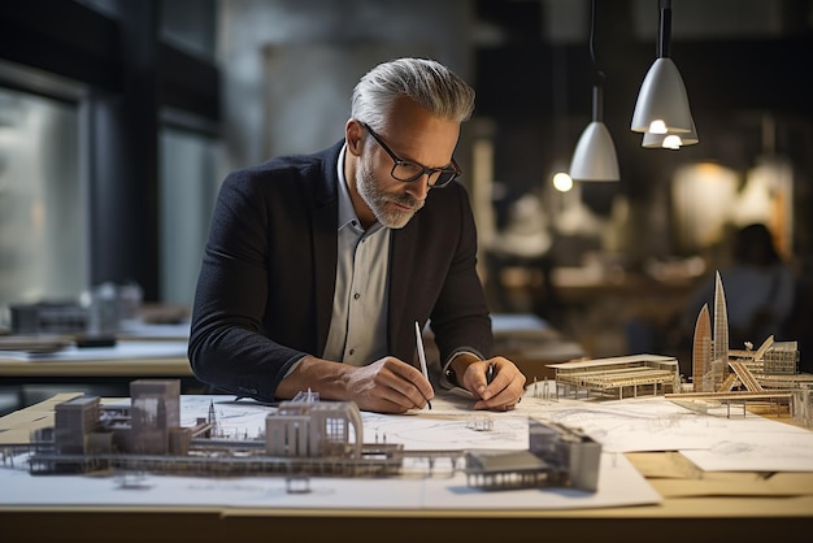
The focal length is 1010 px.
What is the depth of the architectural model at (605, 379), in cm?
285.0
